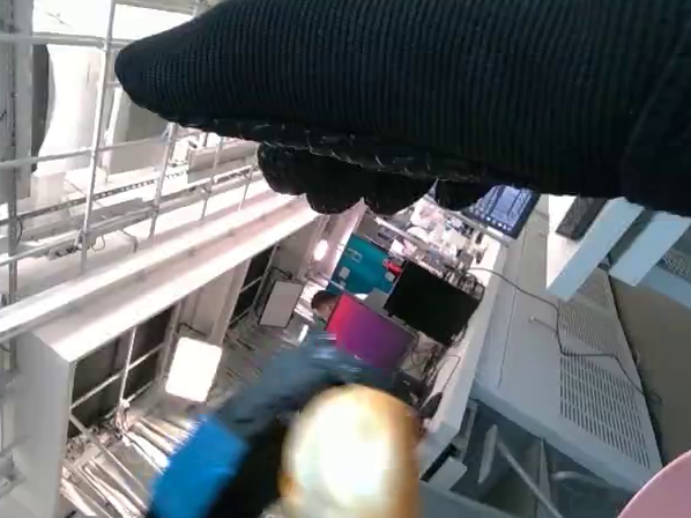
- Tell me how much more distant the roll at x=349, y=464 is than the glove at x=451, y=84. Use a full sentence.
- With the glove at x=451, y=84 set to zero depth, the roll at x=349, y=464 sits at 89 millimetres.
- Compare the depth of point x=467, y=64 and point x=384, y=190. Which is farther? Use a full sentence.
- Of point x=467, y=64 and point x=384, y=190, the camera is farther from point x=384, y=190.
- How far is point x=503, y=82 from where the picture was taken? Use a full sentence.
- The distance between the lens and point x=503, y=82 is 60 millimetres.
